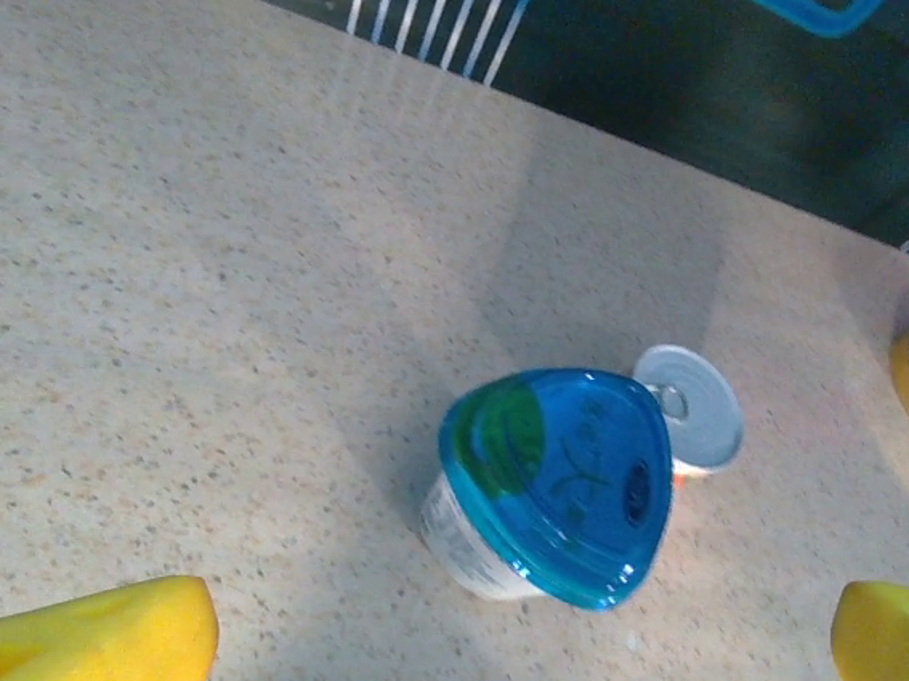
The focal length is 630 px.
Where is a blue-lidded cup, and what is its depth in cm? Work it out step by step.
Location: (553, 487)
Edges: (554, 369), (554, 596)
Span in the image = 596 − 369 = 227 px
Physical span ≈ 8.8 cm
Depth = focal length × physical span ÷ span in the image = 630 × 8.8 ÷ 227 = 24.4 cm
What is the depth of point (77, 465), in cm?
26.0
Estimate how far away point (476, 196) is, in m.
0.440
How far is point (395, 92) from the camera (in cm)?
45.6
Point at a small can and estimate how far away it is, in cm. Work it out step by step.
Location: (693, 411)
Edges: (667, 345), (719, 469)
Span in the image = √((719 − 667)² + (469 − 345)²) = 134 px
Physical span ≈ 7.6 cm
Depth = focal length × physical span ÷ span in the image = 630 × 7.6 ÷ 134 = 35.7 cm
